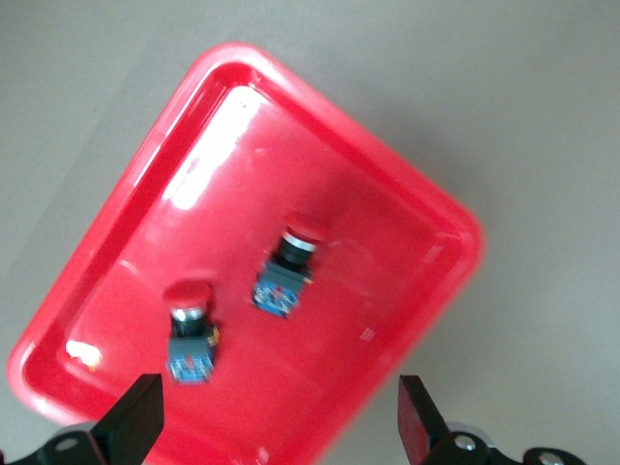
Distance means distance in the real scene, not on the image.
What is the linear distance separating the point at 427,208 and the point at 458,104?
0.085 meters

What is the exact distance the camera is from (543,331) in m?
0.366

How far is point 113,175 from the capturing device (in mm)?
305

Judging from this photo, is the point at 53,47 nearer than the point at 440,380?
Yes

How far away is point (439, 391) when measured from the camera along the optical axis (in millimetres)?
373

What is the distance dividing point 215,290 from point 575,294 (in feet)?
1.053

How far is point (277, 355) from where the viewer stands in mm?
351

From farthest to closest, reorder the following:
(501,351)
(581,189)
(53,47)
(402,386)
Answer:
(501,351) → (581,189) → (53,47) → (402,386)

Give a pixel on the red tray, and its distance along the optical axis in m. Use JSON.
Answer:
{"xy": [387, 280], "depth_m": 0.342}

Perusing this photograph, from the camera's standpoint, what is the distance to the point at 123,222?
0.293m

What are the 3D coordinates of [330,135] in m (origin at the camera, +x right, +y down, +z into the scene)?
(0.015, -0.074, 0.303)

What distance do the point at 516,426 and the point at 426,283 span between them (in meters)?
0.187

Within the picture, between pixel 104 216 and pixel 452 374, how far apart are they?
327mm

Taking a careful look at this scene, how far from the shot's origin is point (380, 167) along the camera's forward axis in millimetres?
300

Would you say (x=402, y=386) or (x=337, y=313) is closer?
(x=402, y=386)

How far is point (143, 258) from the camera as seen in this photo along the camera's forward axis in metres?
0.321

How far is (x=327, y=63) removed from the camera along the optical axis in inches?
11.73

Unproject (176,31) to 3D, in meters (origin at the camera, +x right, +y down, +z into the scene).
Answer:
(-0.097, -0.145, 0.285)
